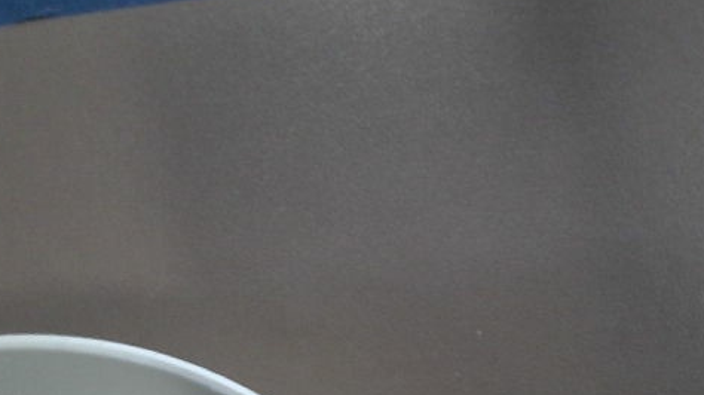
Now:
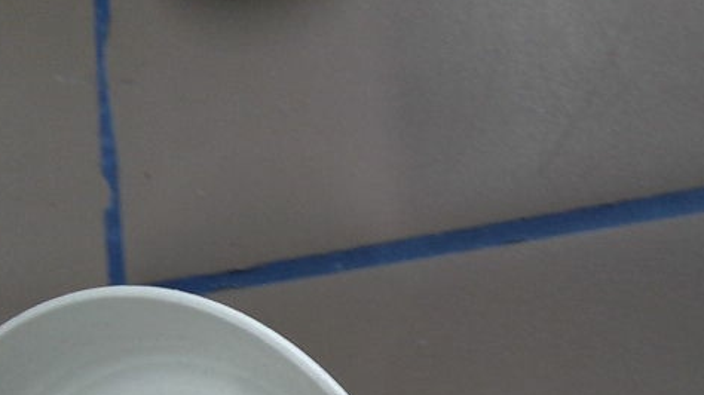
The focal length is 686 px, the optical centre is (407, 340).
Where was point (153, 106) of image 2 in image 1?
out of view
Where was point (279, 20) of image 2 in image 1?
out of view
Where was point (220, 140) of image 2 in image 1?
out of view
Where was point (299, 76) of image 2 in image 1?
out of view
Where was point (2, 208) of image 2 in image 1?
out of view
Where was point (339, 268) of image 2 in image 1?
out of view
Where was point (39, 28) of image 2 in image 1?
out of view
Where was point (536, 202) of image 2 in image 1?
out of view
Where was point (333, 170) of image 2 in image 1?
out of view
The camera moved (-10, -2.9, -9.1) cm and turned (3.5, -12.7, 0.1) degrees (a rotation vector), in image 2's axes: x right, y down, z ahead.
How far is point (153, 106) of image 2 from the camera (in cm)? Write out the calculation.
Same point in image 1: out of view, so can't triangulate
Depth by eye ≈ 33.4 cm
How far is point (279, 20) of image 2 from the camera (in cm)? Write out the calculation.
Same point in image 1: out of view, so can't triangulate
Depth by eye ≈ 32.1 cm
